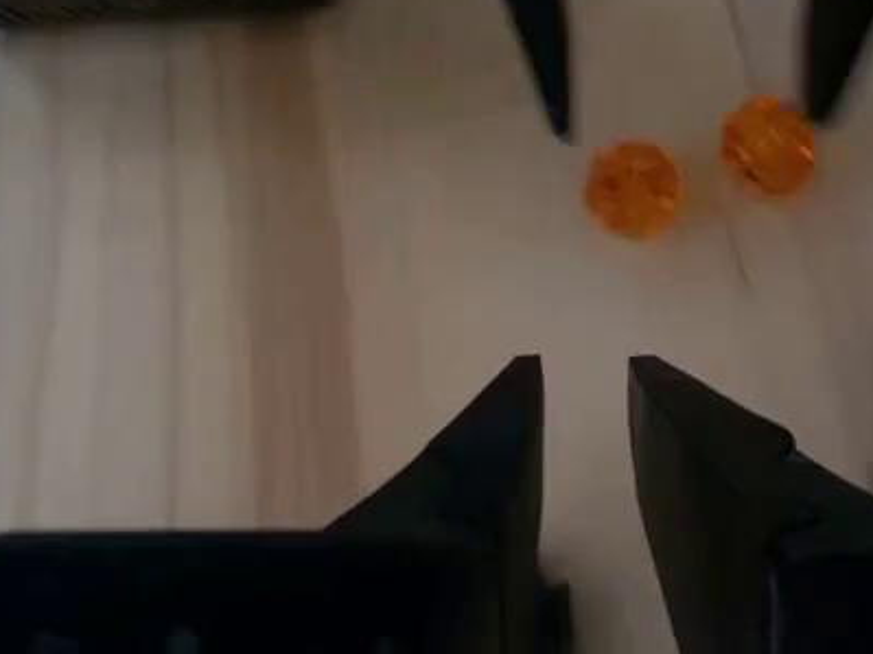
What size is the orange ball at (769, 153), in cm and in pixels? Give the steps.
Physical span ≈ 2.2 cm
Opposite edges: (769, 99), (769, 193)
Span in pixels = 193 − 99 = 94 px
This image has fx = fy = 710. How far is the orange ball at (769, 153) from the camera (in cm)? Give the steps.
Depth = focal length × physical span / span in pixels = 710 × 2.2 / 94 = 16.6 cm
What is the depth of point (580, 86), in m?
0.19
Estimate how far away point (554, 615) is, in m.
0.15
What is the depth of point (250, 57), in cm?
21.1
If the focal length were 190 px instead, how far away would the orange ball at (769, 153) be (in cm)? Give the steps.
Depth = focal length × physical span / span in pixels = 190 × 2.2 / 94 = 4.4 cm
